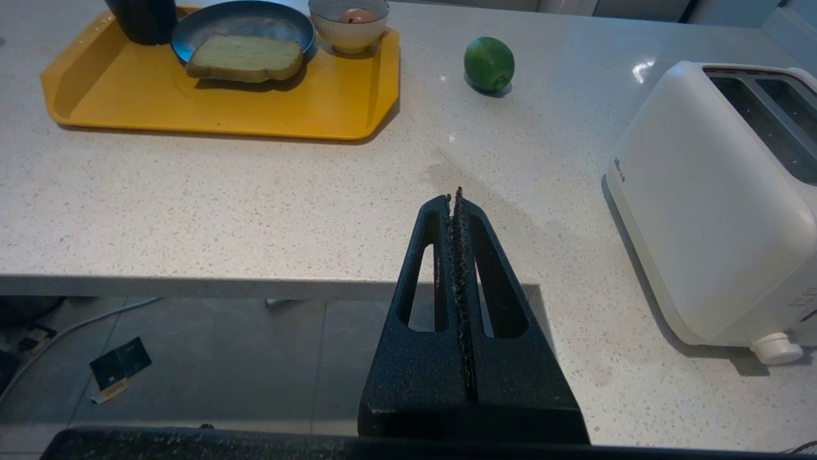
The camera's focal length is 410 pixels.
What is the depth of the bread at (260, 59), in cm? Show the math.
Real size ≈ 13.9 cm
Edges: (191, 56), (301, 62)
Apparent size = √((301 - 191)² + (62 - 56)²) = 110 px
Distance from the camera = focal length · real size / apparent size = 410 · 13.9 / 110 = 51.8 cm
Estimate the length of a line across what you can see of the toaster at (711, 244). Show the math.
Real size ≈ 24.2 cm
Edges: (711, 64), (711, 344)
Apparent size = 344 - 64 = 280 px
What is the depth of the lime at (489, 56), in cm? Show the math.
Real size ≈ 7.2 cm
Edges: (489, 37), (489, 91)
Apparent size = 91 - 37 = 54 px
Distance from the camera = focal length · real size / apparent size = 410 · 7.2 / 54 = 54.7 cm
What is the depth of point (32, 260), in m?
0.366
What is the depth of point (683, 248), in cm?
34.3
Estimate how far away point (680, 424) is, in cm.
32.6
